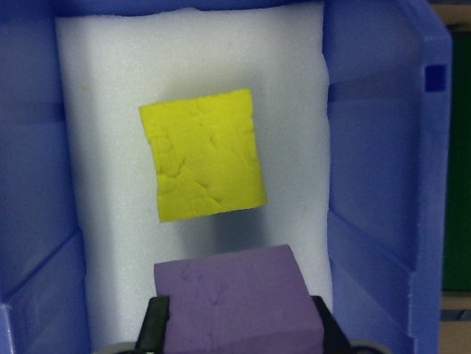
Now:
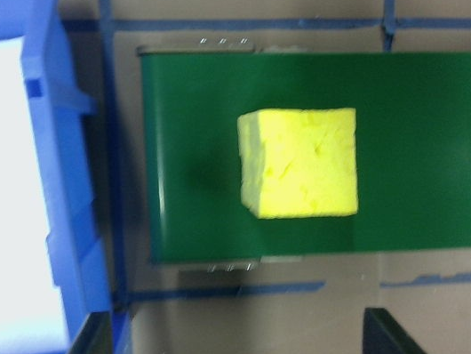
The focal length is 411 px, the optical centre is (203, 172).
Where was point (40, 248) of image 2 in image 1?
hidden
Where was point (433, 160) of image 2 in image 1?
out of view
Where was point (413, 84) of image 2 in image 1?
out of view
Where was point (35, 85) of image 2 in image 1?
[439, 75]
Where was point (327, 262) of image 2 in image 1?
out of view
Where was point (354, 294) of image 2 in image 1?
out of view
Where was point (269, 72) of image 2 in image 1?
out of view
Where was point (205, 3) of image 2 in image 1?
out of view
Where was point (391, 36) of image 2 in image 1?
out of view
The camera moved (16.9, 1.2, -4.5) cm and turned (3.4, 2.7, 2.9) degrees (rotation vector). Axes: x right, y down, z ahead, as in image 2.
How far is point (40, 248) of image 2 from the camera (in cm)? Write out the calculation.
Match in image 1: hidden, so can't triangulate
Estimated depth ≈ 32.4 cm
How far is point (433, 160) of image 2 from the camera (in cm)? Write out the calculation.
Match in image 1: out of view, so can't triangulate
Estimated depth ≈ 30.2 cm
